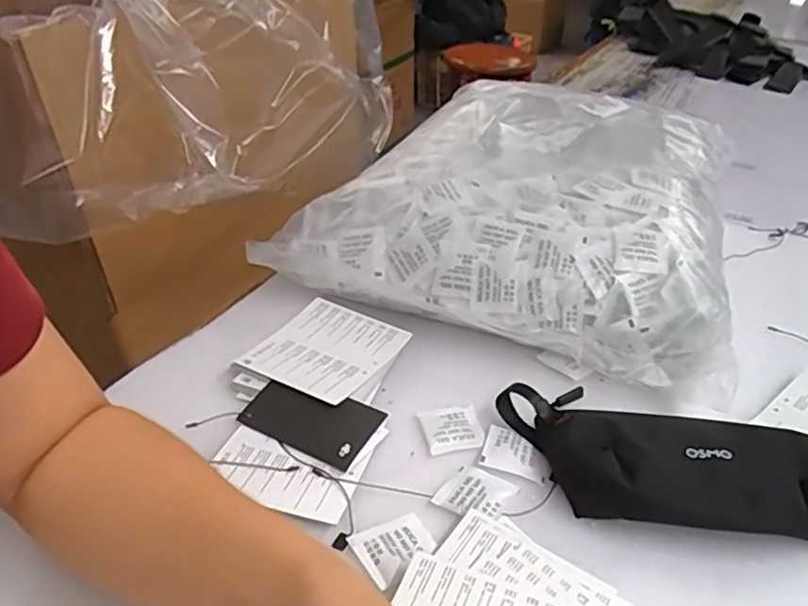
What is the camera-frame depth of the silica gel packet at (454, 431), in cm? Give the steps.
Edge pixels: (423, 437), (481, 426)
True size across the line of sight ≈ 3.9 cm
Size in pixels = √((481 − 423)² + (437 − 426)²) = 59 px
Focal length ≈ 630 px
Distance = focal length × true size ÷ size in pixels = 630 × 3.9 ÷ 59 = 41.6 cm
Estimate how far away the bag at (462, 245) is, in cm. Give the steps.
Edge pixels: (249, 247), (729, 403)
True size across the line of sight ≈ 47.6 cm
Size in pixels = √((729 − 249)² + (403 − 247)²) = 505 px
Distance = focal length × true size ÷ size in pixels = 630 × 47.6 ÷ 505 = 59.4 cm
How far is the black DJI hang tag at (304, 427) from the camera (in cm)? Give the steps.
Edge pixels: (257, 394), (366, 444)
True size across the line of sight ≈ 7.9 cm
Size in pixels = √((366 − 257)² + (444 − 394)²) = 120 px
Distance = focal length × true size ÷ size in pixels = 630 × 7.9 ÷ 120 = 41.5 cm
